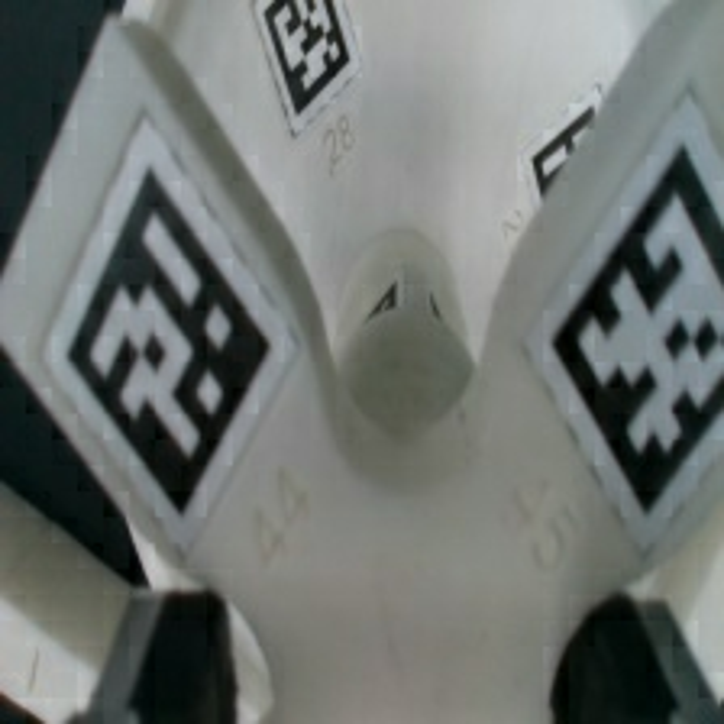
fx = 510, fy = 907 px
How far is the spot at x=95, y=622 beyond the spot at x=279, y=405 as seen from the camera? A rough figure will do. 12 centimeters
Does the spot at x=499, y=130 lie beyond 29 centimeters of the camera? No
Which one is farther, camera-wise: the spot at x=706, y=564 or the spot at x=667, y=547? The spot at x=706, y=564
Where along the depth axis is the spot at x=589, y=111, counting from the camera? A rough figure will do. 16 centimeters
